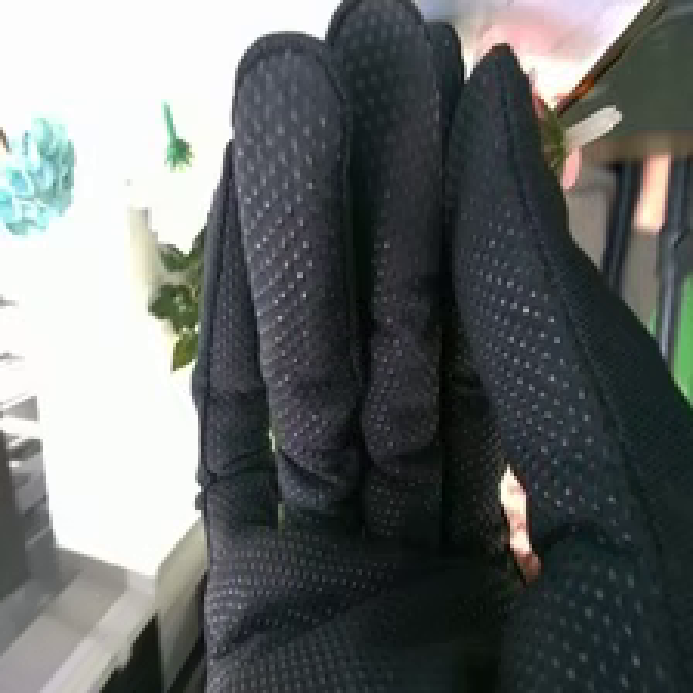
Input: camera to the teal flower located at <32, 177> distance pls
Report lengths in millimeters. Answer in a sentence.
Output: The estimated depth of the teal flower located at <32, 177> from the camera is 161 millimeters.
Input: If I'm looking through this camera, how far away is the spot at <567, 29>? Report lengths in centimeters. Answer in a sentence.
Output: The spot at <567, 29> appears at a camera distance of 11.0 centimeters.
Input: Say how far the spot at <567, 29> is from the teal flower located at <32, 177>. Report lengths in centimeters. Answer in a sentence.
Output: The actual distance between the spot at <567, 29> and the teal flower located at <32, 177> is close to 22.2 centimeters.
